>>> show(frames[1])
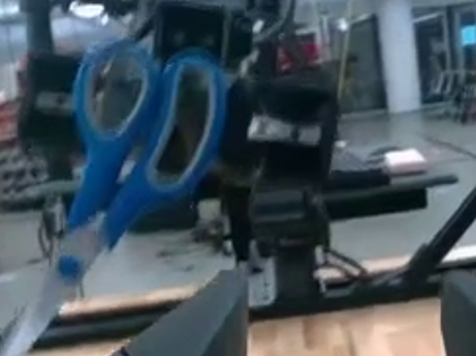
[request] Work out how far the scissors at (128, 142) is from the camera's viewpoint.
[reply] 10.2 inches.
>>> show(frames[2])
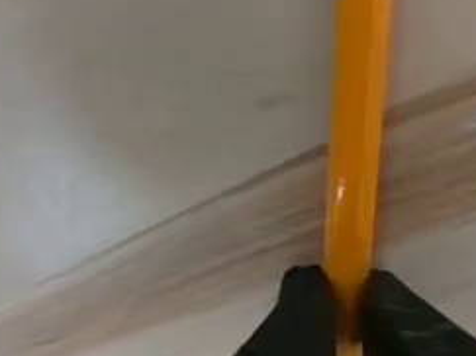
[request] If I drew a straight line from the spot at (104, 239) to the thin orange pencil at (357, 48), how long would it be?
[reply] 2.1 inches.
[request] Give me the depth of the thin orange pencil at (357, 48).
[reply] 3.4 inches.
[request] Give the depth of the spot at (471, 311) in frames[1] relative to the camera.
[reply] 3.5 inches.
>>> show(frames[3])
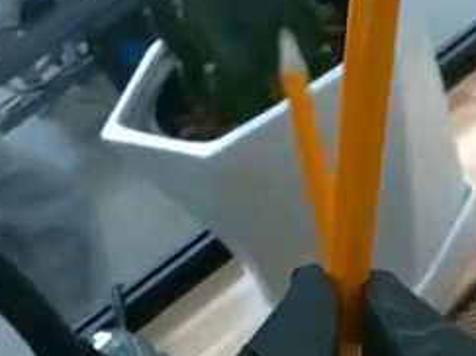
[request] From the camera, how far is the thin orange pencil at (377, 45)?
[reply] 3.5 inches.
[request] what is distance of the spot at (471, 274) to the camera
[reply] 11.5 inches.
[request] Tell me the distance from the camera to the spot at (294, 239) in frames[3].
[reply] 10.0 inches.
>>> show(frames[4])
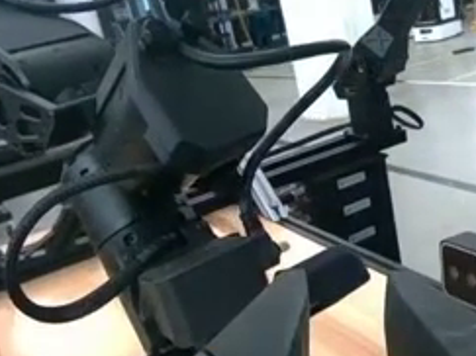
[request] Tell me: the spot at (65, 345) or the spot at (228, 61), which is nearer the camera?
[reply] The spot at (228, 61).
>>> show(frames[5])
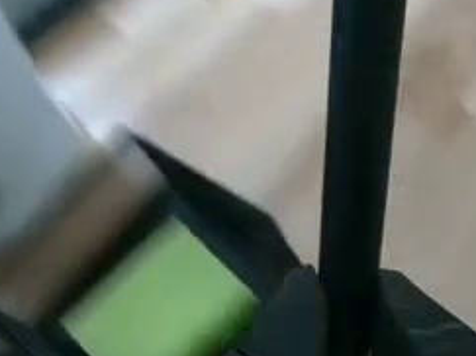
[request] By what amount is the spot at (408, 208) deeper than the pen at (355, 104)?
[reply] 8.5 inches.
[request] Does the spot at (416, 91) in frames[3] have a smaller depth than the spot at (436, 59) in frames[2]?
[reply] No.
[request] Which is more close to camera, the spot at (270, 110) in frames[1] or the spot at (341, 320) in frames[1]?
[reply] The spot at (270, 110) in frames[1].
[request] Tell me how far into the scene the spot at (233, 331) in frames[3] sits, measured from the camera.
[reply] 13.7 inches.
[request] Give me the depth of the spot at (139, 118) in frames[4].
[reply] 10.8 inches.
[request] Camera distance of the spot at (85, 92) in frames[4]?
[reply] 12.5 inches.
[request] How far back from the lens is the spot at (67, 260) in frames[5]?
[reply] 12.8 inches.
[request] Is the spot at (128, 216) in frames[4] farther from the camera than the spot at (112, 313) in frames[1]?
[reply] No.
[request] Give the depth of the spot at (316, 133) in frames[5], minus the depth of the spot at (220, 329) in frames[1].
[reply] 10.4 inches.
